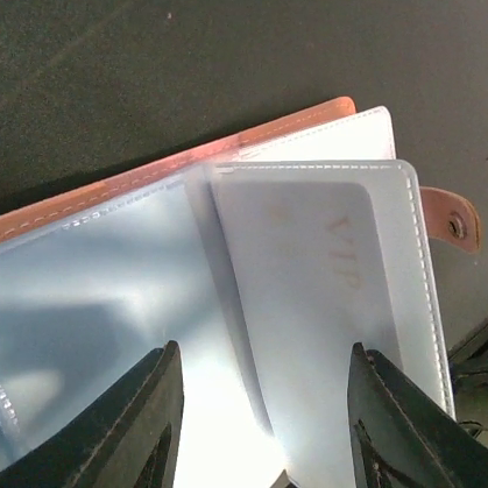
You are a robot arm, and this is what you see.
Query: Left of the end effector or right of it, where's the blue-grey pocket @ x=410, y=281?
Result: right
